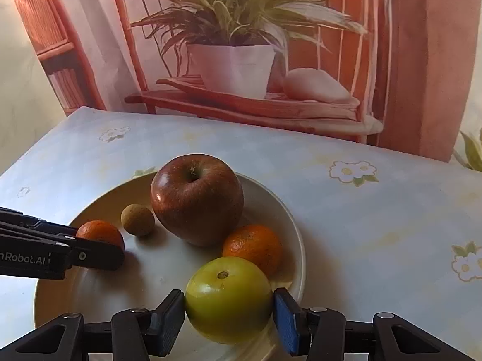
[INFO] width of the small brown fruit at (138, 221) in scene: 1.1 inches.
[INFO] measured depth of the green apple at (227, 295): 5.0 inches.
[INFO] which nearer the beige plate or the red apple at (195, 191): The red apple.
